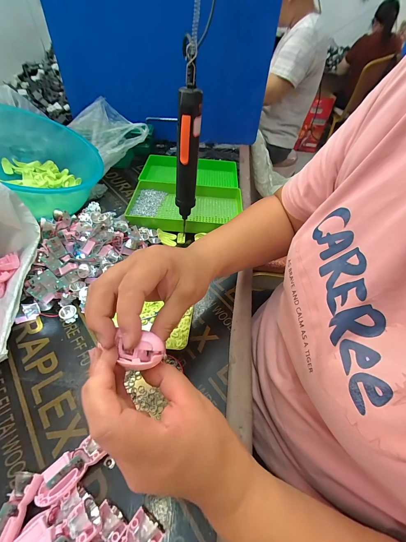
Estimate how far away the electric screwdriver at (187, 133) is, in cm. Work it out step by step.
Opposite edges: (189, 35), (184, 234)
Actual size across the line of sight ≈ 29.8 cm
Size in pixels = √((189 − 184)² + (234 − 35)²) = 199 px
Focal length ≈ 240 px
Distance = focal length × actual size / size in pixels = 240 × 29.8 / 199 = 35.9 cm
